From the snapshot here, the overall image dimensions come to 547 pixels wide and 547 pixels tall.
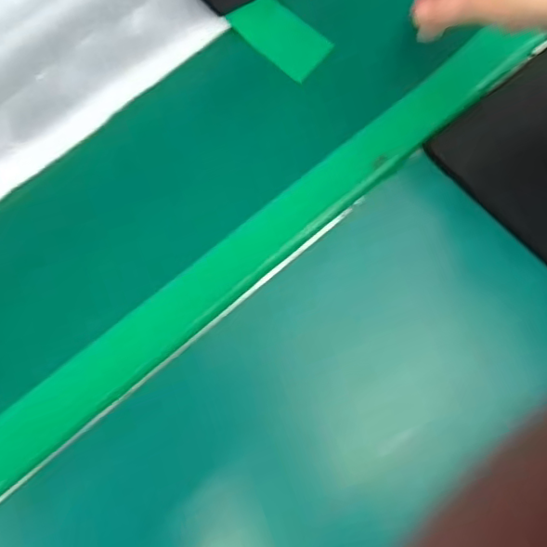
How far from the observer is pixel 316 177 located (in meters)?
0.436

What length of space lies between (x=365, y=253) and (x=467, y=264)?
3.30 inches

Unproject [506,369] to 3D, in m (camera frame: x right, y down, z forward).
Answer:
(0.188, 0.077, 0.466)

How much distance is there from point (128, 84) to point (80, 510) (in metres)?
0.348

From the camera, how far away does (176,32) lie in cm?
46.3

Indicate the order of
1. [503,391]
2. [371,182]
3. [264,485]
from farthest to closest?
1. [264,485]
2. [503,391]
3. [371,182]

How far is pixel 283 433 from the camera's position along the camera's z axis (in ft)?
1.715

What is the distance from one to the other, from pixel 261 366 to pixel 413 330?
13.9 centimetres

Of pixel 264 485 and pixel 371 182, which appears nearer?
pixel 371 182

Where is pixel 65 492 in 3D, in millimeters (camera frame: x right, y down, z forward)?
(-167, 176, 446)

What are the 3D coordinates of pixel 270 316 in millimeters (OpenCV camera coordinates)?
(-3, 39, 513)

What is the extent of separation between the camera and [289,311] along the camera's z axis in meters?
0.514

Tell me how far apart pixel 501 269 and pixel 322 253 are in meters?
0.145

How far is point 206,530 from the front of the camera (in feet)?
1.648

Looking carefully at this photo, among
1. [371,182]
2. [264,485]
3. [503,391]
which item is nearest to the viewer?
[371,182]

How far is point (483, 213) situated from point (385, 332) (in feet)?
0.437

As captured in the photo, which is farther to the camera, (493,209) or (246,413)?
(246,413)

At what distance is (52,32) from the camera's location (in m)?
0.459

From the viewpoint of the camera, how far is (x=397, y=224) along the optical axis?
478mm

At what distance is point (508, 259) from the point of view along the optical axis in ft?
1.442

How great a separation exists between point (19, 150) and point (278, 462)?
1.152 ft

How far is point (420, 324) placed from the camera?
492mm
